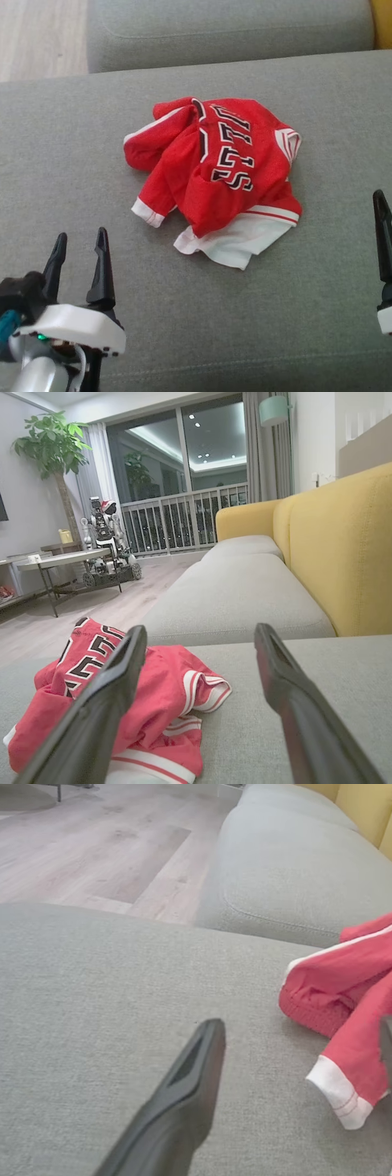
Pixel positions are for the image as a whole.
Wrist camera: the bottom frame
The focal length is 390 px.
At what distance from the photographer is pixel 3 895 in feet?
4.38

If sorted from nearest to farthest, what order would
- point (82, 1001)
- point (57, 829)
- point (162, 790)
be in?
point (82, 1001) < point (57, 829) < point (162, 790)

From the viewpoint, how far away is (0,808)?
2115mm

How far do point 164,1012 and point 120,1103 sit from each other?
9.0 cm

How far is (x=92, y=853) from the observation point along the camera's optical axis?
70.48 inches

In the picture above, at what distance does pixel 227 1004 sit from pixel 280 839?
0.78m

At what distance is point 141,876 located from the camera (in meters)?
1.65

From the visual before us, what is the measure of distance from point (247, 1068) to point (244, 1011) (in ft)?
0.21

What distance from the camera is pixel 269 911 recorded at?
0.64m

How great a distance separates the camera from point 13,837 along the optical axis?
178.8 cm

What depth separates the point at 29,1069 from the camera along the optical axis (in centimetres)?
26.4

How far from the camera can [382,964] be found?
0.26 metres

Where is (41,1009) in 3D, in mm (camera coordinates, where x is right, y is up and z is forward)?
(-106, -21, 313)

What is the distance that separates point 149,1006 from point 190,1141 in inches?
9.65

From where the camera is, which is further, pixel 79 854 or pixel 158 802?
pixel 158 802

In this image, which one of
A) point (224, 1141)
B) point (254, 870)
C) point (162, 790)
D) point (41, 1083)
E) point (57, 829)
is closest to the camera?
point (224, 1141)

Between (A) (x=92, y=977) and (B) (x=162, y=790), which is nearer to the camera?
(A) (x=92, y=977)

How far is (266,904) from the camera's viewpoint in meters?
0.65

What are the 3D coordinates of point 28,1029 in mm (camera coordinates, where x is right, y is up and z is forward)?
(-108, -33, 295)

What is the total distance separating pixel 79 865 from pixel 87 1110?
154.3 centimetres

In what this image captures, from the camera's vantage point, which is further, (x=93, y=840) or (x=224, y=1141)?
(x=93, y=840)

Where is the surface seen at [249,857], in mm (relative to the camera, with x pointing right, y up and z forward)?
(113, 260, 842)

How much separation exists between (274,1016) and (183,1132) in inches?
10.07
